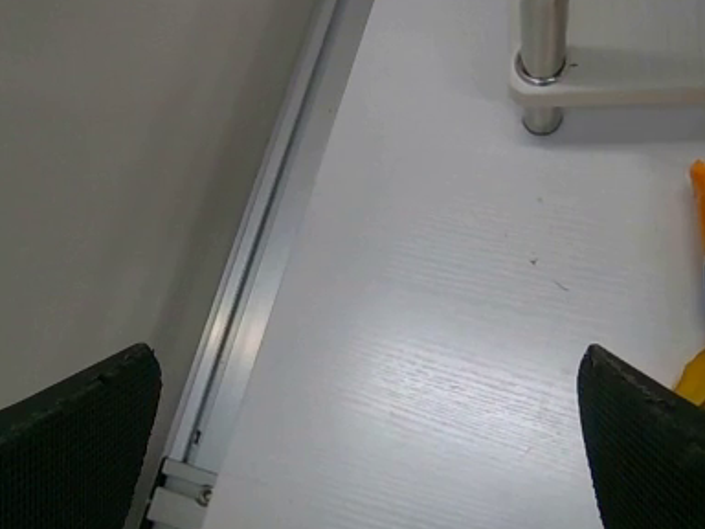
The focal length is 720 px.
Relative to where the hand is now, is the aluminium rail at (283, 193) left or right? left
